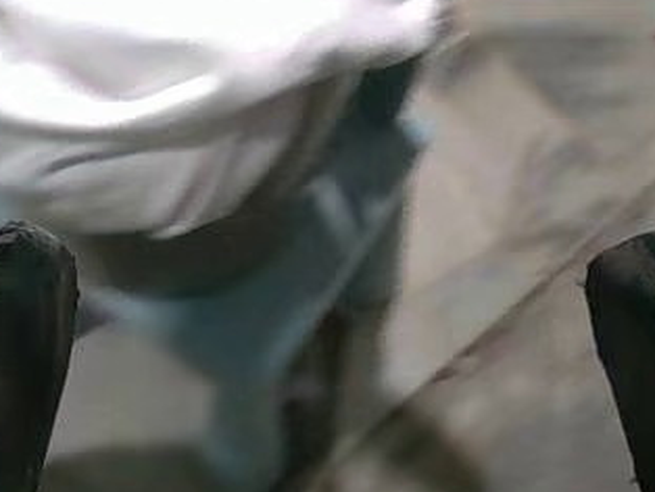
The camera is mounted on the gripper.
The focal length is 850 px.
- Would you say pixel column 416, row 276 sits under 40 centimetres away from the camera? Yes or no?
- no
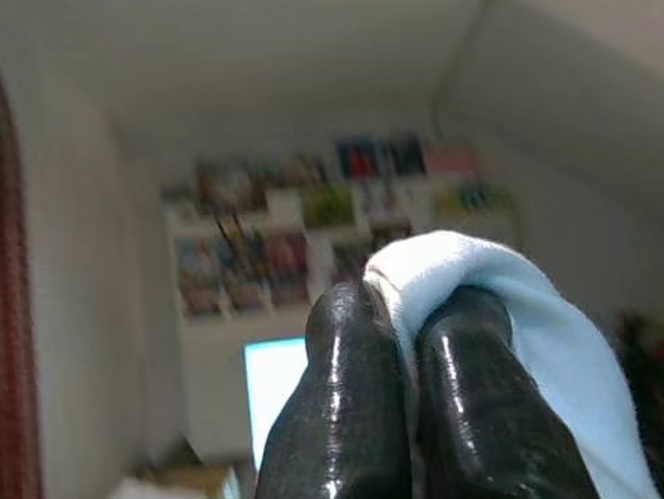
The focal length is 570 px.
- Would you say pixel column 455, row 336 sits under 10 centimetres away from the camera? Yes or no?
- yes
